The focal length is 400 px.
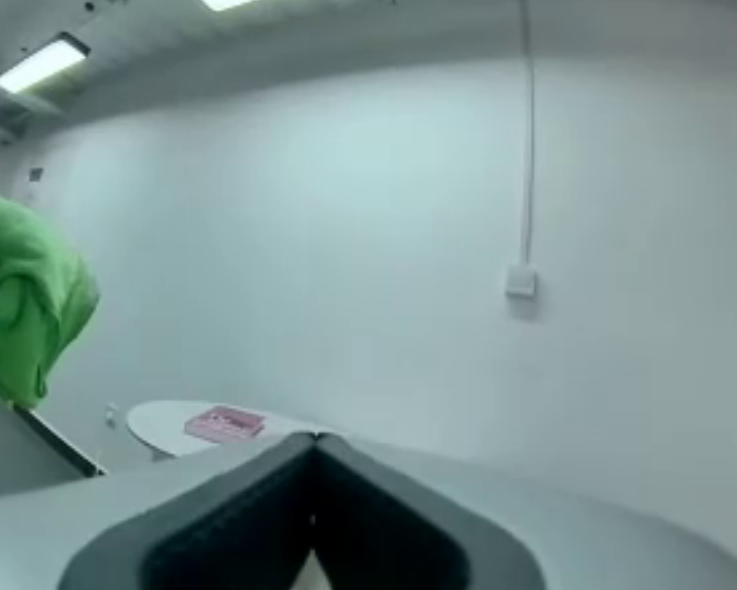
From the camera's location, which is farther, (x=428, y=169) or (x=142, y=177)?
(x=142, y=177)

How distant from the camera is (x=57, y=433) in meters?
1.986

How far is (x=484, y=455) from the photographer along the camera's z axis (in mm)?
1179

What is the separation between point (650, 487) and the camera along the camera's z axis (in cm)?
99.8

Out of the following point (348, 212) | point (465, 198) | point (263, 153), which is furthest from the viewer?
point (263, 153)

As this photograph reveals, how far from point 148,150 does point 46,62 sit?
0.871 metres

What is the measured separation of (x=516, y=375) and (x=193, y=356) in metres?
1.263

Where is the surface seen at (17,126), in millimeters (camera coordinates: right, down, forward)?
(-3593, -1672, 3003)

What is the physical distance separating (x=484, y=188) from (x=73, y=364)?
2326mm

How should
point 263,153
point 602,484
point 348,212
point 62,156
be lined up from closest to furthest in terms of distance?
point 602,484 → point 348,212 → point 263,153 → point 62,156

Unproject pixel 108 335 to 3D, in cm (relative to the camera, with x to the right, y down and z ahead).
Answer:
(-136.8, 24.3, 188.7)

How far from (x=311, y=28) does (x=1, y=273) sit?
2030mm

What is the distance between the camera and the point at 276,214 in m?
1.589

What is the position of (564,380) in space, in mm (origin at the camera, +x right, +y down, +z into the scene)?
(565, 251, 1132)

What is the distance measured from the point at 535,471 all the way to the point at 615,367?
369mm

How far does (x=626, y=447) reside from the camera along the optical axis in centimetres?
104.2

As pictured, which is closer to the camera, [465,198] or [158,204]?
[465,198]

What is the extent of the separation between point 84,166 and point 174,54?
3.381 feet

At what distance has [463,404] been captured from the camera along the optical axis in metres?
1.225

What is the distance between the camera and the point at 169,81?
6.845 feet

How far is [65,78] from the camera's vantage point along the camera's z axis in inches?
96.99

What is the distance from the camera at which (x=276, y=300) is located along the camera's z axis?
4.987ft

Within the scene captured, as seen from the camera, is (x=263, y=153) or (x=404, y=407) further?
(x=263, y=153)
